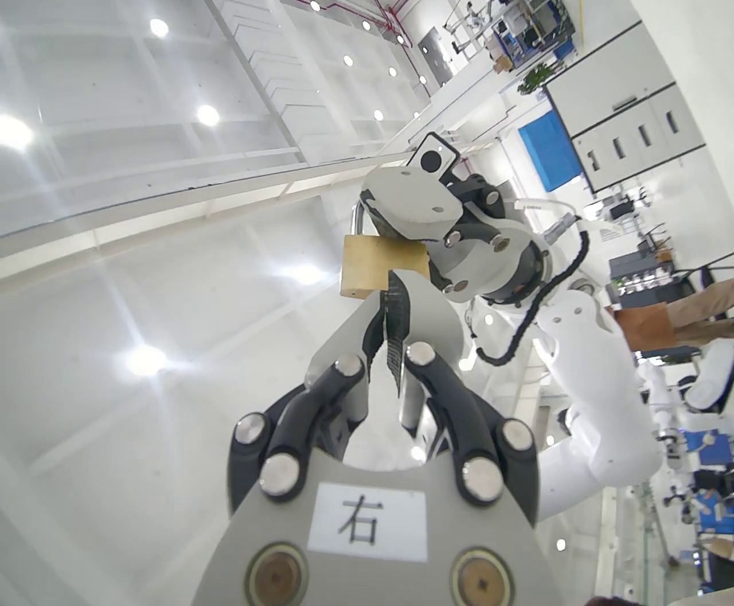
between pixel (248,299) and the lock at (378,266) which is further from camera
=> Pixel (248,299), it's more distant.
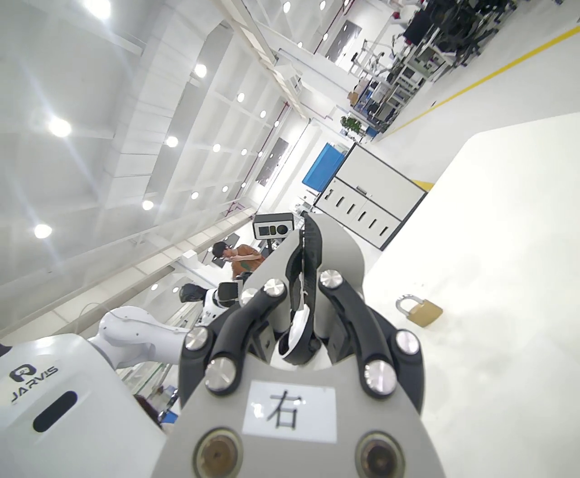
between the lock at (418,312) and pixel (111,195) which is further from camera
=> Pixel (111,195), it's more distant.
